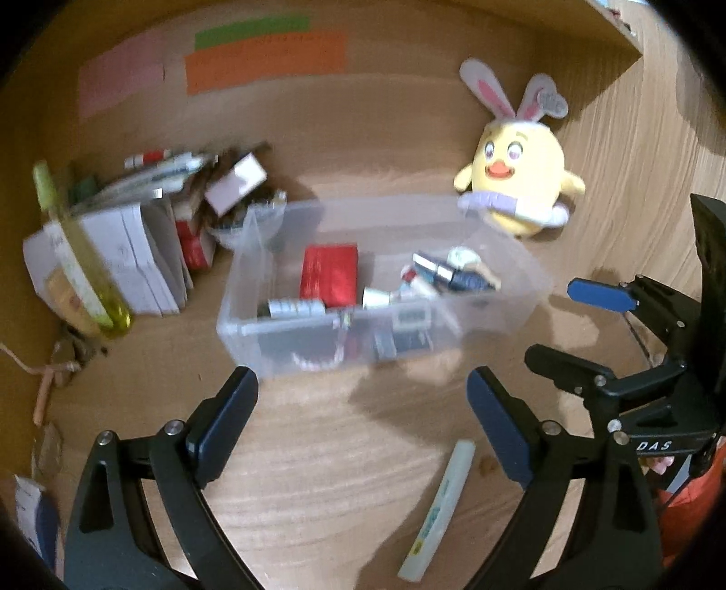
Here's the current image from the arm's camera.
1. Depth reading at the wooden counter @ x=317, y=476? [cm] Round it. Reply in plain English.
It's about 16 cm away.
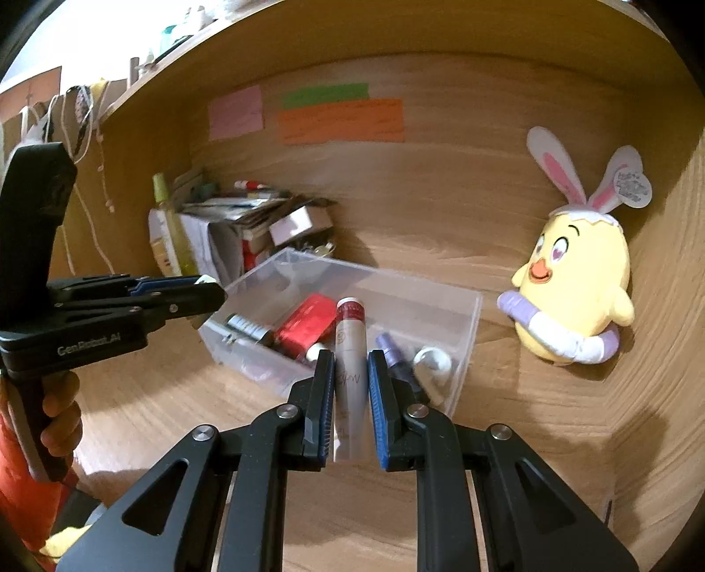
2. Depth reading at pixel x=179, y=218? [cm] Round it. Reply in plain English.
It's about 37 cm away.
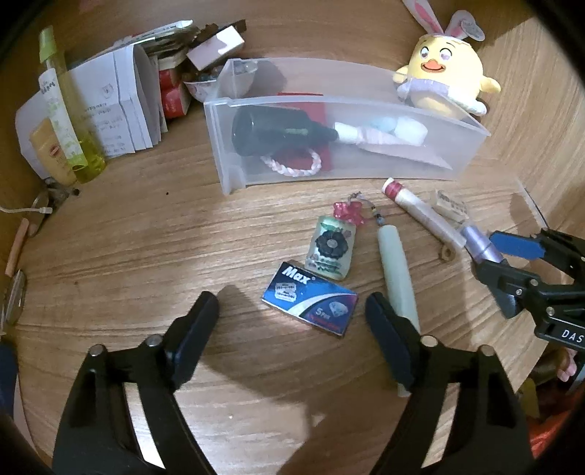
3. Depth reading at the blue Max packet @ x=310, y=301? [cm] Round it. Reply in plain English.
It's about 12 cm away.
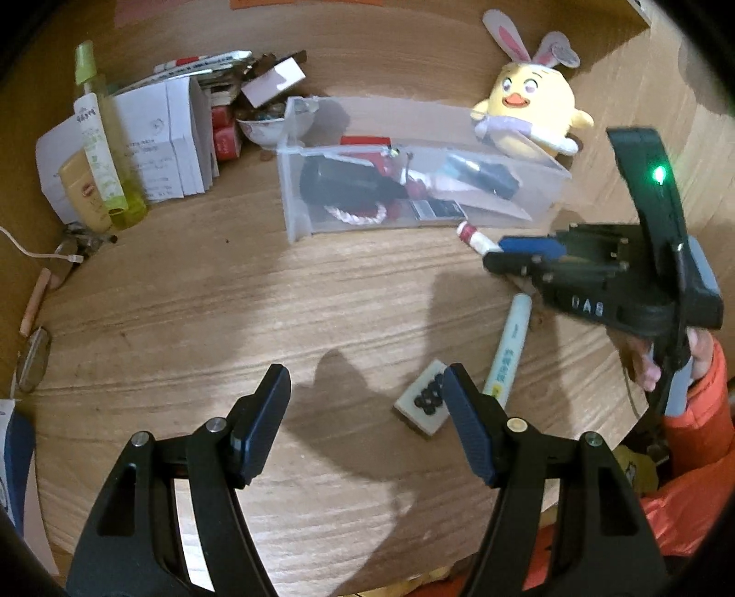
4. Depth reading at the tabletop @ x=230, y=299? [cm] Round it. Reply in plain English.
It's about 18 cm away.
